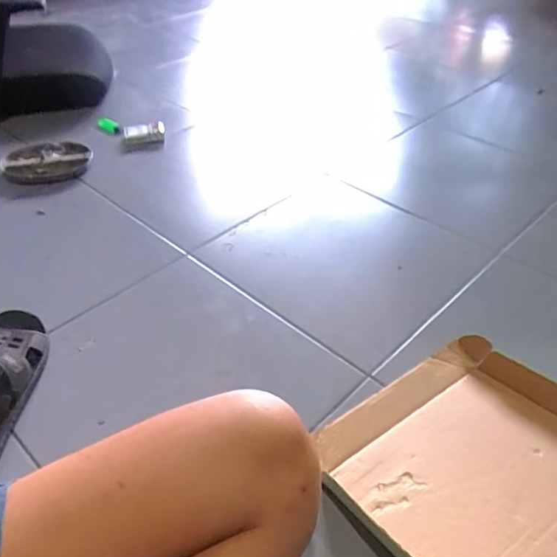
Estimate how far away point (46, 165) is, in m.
1.123
